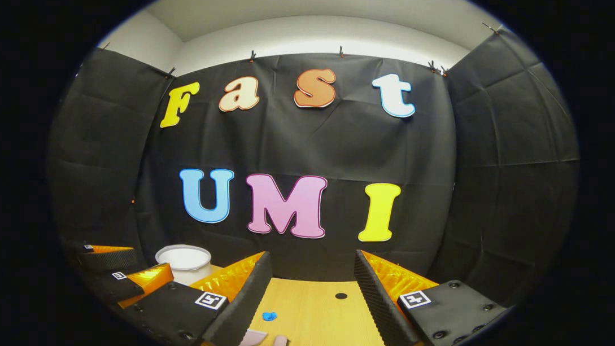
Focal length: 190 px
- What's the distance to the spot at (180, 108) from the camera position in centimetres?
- Roughly 84 centimeters
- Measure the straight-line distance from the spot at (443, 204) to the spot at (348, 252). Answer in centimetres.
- Roughly 57 centimeters
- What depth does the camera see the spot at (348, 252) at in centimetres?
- Roughly 79 centimeters
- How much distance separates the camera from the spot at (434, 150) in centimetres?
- Roughly 77 centimeters
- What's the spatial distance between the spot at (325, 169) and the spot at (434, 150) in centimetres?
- Roughly 57 centimeters
